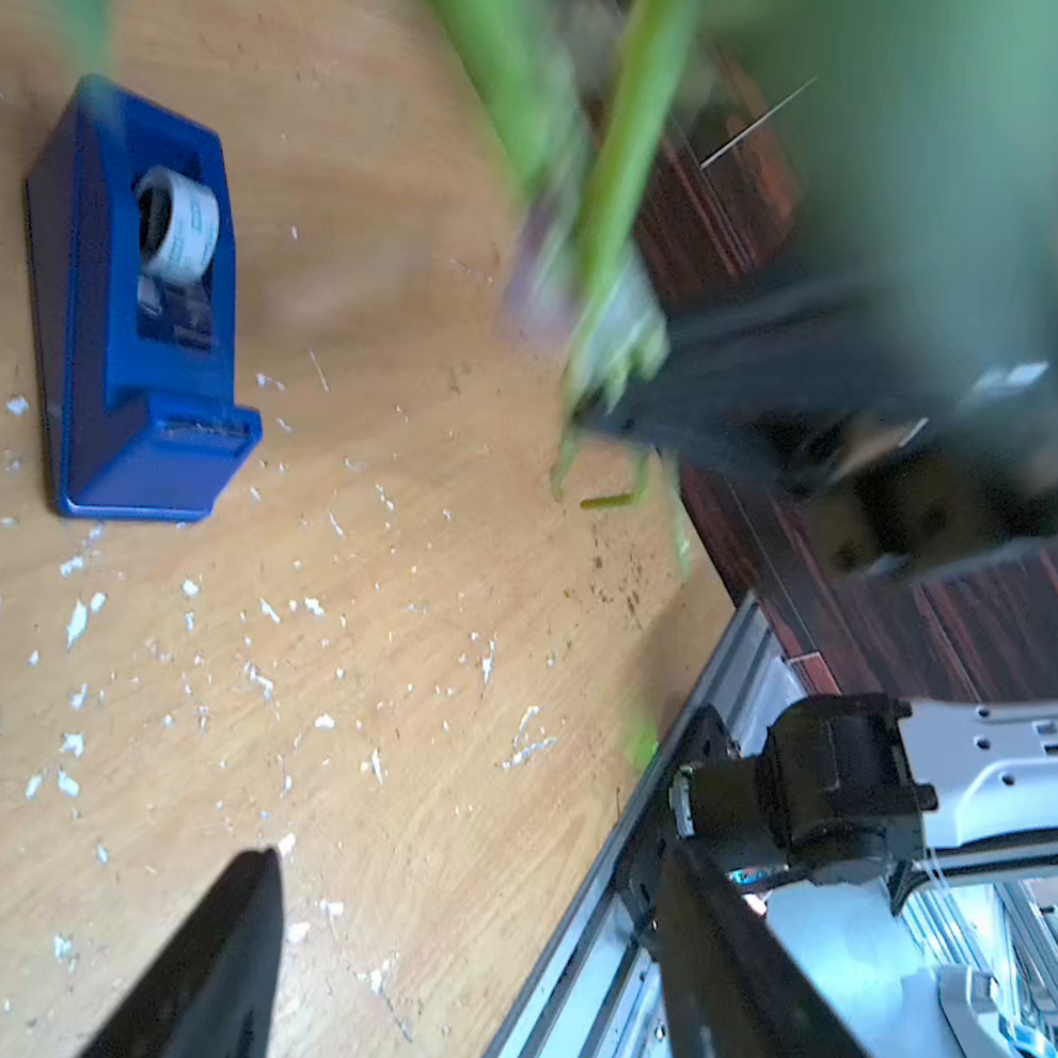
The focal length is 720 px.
Input: If I pad the canvas so the tape ends up centred, which side needs the extra padding, right or left?
Output: left
Input: Scanning the photo from top to bottom, which of the tape or the blue dispenser would you reach last?
Output: the blue dispenser
Input: Which would be easier to squeeze onto a nearly full shelf, the tape or the blue dispenser?
Output: the tape
Input: Imagine wiping the image blank with a sideways stroke beginning at the left border. Does the tape vanish ahead of the centre point?
Output: yes
Input: Seen through the back of a slide of this image, which side holds the blue dispenser, right or left?
Output: right
Input: Reading the photo row by row from the top, which of the tape or the blue dispenser would you reach first?
Output: the tape
